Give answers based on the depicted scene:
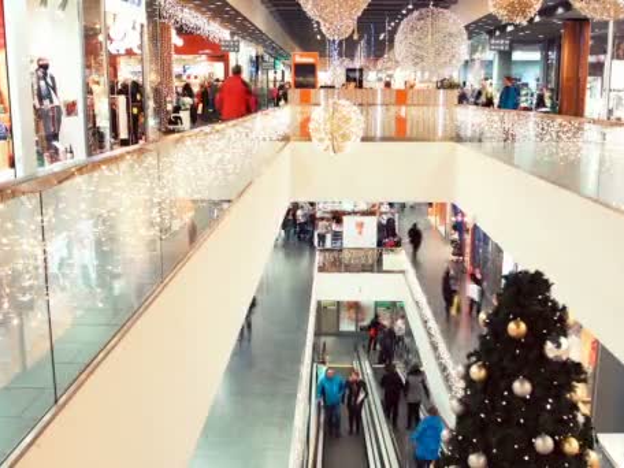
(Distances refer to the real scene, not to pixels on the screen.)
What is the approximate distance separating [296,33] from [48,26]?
2464 centimetres

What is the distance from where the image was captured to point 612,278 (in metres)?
6.68

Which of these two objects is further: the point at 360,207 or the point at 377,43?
the point at 377,43

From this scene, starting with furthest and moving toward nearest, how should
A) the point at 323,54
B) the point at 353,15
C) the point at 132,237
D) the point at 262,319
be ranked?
the point at 323,54 → the point at 262,319 → the point at 353,15 → the point at 132,237

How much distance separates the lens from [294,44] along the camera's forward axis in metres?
38.5

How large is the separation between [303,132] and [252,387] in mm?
5895

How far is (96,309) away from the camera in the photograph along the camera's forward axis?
3.43m

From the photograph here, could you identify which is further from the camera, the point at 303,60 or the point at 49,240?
the point at 303,60

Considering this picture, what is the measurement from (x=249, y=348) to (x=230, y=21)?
26.1 feet

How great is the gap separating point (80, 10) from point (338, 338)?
58.1 feet

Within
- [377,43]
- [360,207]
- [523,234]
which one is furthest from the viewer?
[377,43]

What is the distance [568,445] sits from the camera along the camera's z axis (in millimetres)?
4528

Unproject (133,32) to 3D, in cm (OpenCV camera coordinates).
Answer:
(-271, -306, 1154)

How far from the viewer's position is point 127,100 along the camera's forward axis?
1148 cm

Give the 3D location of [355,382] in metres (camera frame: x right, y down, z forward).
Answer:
(0.91, 3.14, 16.07)

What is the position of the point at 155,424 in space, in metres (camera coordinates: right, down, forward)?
(-0.84, 1.02, 4.08)

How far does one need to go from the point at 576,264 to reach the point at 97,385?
5.76m

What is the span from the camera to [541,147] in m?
9.99

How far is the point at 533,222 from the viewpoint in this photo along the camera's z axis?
9.39 m

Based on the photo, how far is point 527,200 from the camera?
969cm

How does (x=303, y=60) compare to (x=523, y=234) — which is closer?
(x=523, y=234)

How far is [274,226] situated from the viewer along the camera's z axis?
11614 mm

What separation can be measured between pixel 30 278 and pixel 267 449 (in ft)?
25.0
